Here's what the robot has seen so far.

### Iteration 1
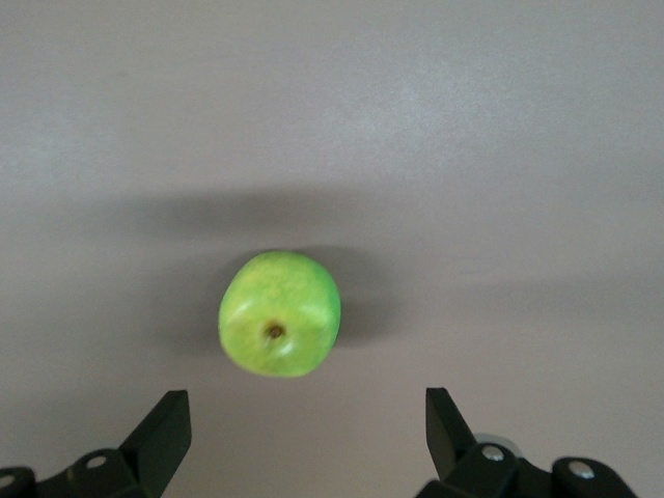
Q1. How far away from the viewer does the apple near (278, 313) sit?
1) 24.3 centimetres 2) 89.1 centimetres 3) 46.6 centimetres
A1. 1)

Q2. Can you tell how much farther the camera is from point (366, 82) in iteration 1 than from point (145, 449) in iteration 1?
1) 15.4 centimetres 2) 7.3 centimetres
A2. 1)

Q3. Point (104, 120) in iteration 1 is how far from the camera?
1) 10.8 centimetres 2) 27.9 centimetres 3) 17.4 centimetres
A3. 2)


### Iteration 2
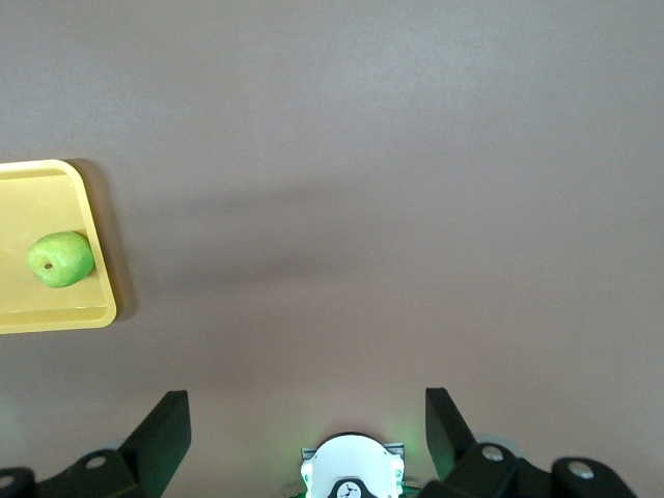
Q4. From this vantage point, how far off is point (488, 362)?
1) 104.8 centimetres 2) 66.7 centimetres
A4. 2)

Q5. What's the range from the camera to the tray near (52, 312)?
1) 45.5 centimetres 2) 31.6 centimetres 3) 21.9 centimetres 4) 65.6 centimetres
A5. 4)

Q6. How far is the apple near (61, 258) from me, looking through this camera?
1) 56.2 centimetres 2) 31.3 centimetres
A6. 1)

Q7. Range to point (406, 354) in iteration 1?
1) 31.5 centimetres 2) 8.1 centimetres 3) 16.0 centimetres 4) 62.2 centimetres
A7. 1)

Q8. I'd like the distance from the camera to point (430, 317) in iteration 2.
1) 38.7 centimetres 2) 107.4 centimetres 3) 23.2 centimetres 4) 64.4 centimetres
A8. 4)

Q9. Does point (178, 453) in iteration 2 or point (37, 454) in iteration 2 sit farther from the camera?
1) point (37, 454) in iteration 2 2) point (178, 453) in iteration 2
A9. 1)

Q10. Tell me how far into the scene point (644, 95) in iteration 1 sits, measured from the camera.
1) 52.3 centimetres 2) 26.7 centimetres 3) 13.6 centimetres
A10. 2)

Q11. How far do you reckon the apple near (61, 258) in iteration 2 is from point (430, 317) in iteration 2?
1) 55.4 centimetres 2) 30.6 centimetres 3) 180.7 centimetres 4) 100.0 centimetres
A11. 1)

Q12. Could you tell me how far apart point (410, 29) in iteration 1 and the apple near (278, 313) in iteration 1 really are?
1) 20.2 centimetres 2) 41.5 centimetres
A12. 1)

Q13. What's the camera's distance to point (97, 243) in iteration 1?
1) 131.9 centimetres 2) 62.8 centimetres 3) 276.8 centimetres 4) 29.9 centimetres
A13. 4)

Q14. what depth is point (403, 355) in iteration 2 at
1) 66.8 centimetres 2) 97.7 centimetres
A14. 1)

